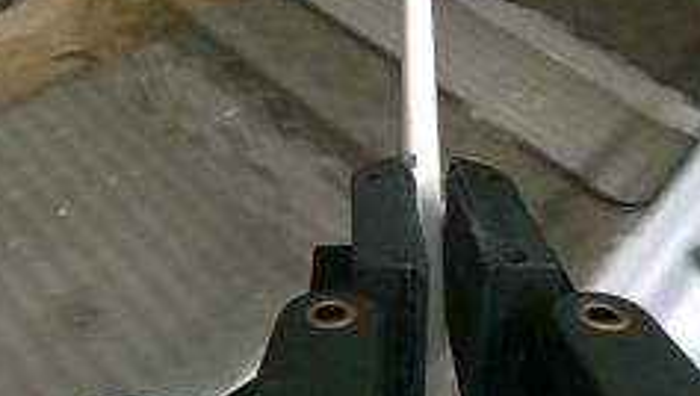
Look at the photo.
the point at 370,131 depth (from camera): 9.8 inches
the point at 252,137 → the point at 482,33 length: 7.0 inches
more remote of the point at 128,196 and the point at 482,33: the point at 482,33
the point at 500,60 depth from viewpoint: 13.5 inches
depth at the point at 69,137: 11.0 inches
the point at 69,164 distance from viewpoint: 10.6 inches
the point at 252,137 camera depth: 9.3 inches
